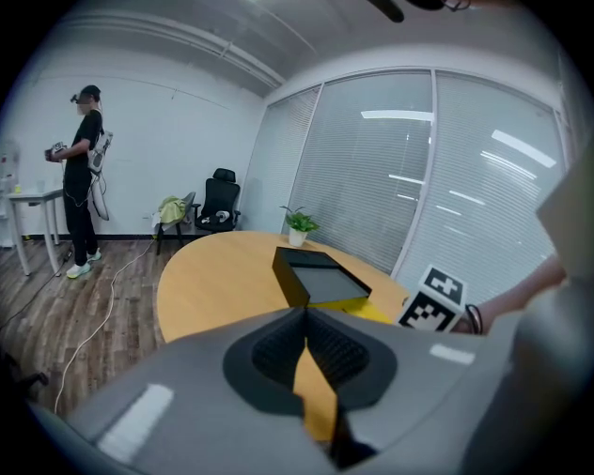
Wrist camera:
**what depth is the spot at pixel (259, 291) at
Measure in meters. Answer in a sentence.**
I'd say 0.350 meters.

**what depth is the spot at pixel (342, 261) at
Measure in meters. Answer in a sentence.**
I'd say 0.773 meters.

**what depth is the spot at pixel (410, 249) at
Measure in meters. Answer in a sentence.**
I'd say 0.727 meters.

**what depth is the spot at pixel (314, 179) at
Measure in meters. Answer in a sentence.**
I'd say 1.199 meters.

